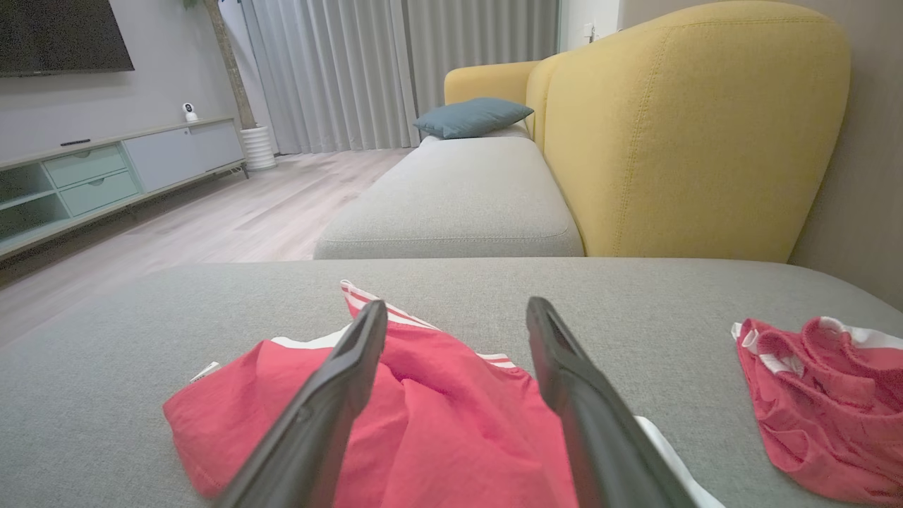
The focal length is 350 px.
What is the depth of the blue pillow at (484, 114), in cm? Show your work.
True size: about 52.4 cm
Opposite edges: (423, 130), (523, 105)
Size in pixels = sqrt((523 - 423)^2 + (130 - 105)^2) = 103 px
Depth = focal length * true size / size in pixels = 350 * 52.4 / 103 = 178.1 cm
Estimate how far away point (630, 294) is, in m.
0.384
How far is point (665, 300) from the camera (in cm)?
37.1
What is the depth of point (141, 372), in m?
0.335
